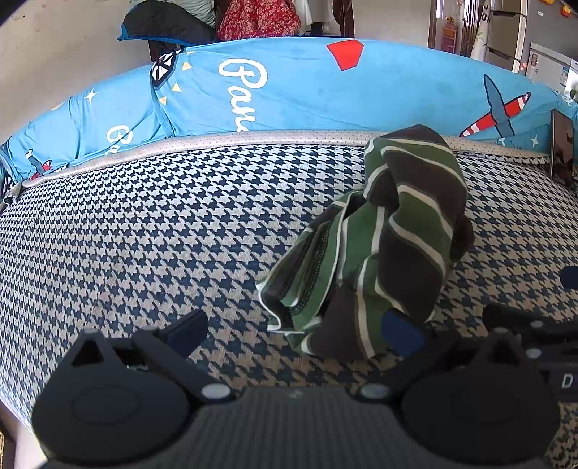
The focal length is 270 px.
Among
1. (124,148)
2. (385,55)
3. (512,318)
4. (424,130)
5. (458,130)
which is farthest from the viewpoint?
(124,148)

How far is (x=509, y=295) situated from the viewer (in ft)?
0.71

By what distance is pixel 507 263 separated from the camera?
0.24 m

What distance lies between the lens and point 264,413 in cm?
5.2

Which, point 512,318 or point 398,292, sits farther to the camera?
point 398,292

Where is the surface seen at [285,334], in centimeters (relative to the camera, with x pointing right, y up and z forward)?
(-0.8, -6.9, 21.2)

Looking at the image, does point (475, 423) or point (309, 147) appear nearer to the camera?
point (475, 423)

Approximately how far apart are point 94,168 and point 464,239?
64.5cm

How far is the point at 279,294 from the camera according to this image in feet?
0.62

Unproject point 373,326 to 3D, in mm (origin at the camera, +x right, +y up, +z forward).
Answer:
(54, -53, 175)

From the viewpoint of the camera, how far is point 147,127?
42.7 centimetres

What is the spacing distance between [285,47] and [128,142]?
36.1 centimetres

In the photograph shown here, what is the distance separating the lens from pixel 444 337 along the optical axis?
0.08 m

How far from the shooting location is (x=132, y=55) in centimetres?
105.9

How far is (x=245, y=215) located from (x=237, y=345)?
0.510 ft

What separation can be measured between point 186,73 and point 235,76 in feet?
0.30

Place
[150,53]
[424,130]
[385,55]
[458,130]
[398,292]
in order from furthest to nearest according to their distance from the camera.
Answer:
[150,53]
[458,130]
[385,55]
[424,130]
[398,292]

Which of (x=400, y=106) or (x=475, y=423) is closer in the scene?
(x=475, y=423)

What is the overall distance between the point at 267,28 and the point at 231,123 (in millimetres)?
924

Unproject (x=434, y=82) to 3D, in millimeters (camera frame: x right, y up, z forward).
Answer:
(233, 282, 344)

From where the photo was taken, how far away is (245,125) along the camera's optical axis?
425 mm

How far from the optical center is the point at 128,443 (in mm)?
36

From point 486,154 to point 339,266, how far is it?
0.39 metres
